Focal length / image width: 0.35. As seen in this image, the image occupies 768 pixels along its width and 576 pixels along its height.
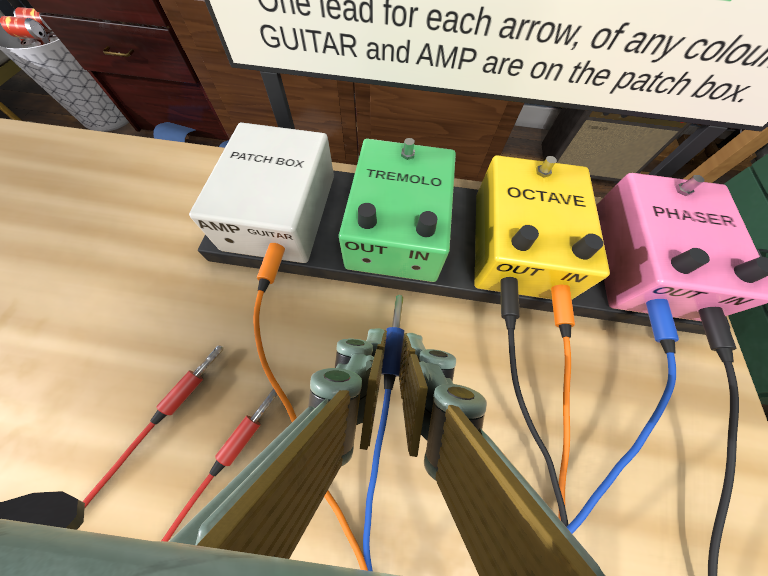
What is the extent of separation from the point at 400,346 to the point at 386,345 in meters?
0.010

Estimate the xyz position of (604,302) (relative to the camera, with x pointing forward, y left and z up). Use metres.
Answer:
(0.275, -0.208, -0.014)

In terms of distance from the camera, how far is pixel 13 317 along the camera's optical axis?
10.85 inches

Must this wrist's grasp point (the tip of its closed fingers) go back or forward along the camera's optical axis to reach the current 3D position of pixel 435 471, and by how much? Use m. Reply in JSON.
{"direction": "back", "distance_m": 0.079}

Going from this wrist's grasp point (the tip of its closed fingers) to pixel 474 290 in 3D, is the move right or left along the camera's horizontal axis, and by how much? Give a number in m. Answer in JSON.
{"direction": "right", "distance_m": 0.080}

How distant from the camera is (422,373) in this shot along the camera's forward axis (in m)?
0.138

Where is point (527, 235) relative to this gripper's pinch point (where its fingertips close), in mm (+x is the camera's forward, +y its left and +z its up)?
(26, -102, 89)

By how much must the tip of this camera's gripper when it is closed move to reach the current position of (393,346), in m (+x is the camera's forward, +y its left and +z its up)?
(0.020, -0.001, 0.007)

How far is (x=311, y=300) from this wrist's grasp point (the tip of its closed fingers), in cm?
13.1

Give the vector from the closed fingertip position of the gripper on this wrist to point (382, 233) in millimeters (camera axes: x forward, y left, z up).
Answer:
(40, 7, 93)

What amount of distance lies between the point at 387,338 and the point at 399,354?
0.015m

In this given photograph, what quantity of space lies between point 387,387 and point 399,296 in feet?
0.231

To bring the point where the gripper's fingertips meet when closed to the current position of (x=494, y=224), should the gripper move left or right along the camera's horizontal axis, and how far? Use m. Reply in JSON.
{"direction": "right", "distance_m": 0.086}

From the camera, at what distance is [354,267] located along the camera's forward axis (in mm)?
273

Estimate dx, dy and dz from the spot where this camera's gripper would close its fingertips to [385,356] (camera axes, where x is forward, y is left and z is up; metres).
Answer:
(0.018, 0.005, 0.000)

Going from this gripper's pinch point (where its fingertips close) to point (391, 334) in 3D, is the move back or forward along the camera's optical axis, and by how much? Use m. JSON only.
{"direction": "forward", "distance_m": 0.024}

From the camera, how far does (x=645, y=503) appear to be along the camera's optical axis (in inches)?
8.94

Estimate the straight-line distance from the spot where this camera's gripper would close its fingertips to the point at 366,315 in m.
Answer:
0.098

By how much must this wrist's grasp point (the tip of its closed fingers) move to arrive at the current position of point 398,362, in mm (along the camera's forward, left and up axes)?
(17, -5, -4)

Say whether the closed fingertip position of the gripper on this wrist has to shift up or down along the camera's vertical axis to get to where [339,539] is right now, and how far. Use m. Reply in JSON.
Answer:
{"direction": "down", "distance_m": 0.133}
